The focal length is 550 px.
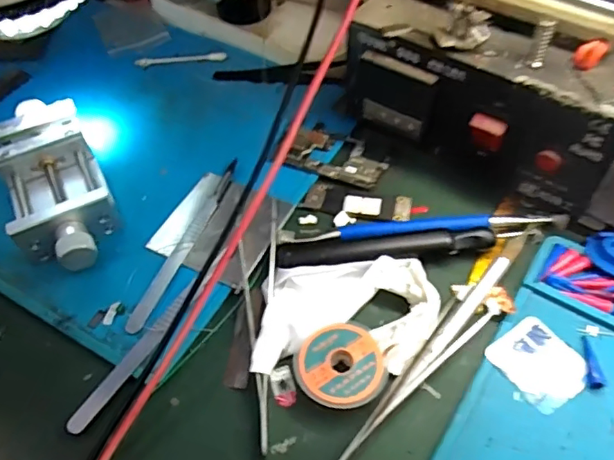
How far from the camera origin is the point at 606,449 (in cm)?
25.1

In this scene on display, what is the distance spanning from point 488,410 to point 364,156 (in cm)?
17.3

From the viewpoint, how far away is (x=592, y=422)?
0.26 m

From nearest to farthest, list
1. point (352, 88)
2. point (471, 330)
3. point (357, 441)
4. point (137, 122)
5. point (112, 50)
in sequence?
point (357, 441)
point (471, 330)
point (352, 88)
point (137, 122)
point (112, 50)

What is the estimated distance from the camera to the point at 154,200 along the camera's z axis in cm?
35.0

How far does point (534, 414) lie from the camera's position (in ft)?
0.86

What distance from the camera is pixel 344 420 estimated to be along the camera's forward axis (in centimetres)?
26.6

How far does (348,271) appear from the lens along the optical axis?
0.30 m

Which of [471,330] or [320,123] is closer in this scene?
[471,330]

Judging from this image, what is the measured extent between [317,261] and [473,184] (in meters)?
0.13

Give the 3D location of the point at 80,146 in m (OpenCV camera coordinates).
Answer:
(-0.146, -0.054, 0.352)

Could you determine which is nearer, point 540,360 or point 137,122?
point 540,360

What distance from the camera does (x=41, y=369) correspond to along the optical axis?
11.37 inches

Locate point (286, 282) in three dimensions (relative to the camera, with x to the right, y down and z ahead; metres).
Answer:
(-0.012, 0.030, 0.308)

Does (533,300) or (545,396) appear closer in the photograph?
(545,396)

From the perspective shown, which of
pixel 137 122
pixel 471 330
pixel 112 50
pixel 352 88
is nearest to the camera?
pixel 471 330

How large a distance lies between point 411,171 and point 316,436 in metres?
0.18

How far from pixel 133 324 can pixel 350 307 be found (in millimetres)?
118

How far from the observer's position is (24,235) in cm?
30.9

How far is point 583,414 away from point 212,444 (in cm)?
17.6

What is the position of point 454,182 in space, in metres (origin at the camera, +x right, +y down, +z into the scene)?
(0.099, -0.032, 0.365)

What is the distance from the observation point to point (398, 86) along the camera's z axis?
0.32m

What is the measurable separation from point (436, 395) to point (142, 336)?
15.5 centimetres
